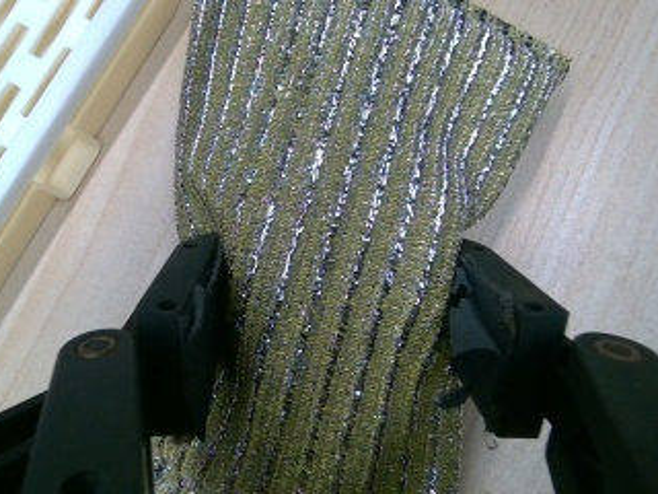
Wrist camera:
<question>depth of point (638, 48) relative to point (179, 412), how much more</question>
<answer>5.1 cm</answer>
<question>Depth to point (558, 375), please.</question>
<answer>7.1 cm</answer>
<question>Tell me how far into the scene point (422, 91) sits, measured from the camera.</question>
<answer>8.9 cm</answer>
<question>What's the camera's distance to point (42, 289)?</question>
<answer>11.9 cm</answer>
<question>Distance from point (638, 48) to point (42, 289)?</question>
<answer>17.2 cm</answer>
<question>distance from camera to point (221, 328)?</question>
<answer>8.5 cm</answer>
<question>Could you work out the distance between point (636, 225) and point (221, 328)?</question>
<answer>10.2 cm</answer>
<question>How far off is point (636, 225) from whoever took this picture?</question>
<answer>11.4 cm</answer>
